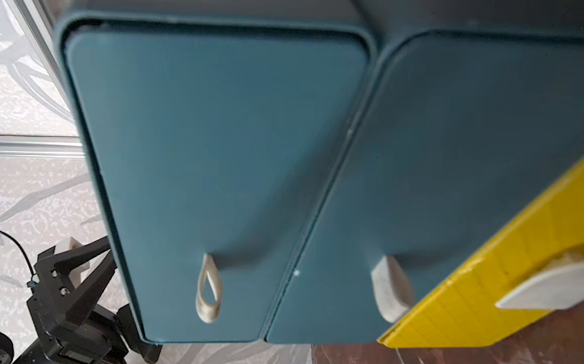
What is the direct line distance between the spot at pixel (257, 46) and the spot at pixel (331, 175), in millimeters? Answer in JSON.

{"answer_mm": 48}

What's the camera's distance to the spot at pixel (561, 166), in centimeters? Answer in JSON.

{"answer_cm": 13.0}

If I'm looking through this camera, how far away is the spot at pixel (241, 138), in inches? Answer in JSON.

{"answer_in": 3.6}

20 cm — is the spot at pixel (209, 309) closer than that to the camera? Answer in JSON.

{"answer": true}

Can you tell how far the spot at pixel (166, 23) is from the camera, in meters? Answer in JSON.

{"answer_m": 0.070}

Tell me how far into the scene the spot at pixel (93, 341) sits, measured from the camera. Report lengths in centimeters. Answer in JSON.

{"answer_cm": 23.6}

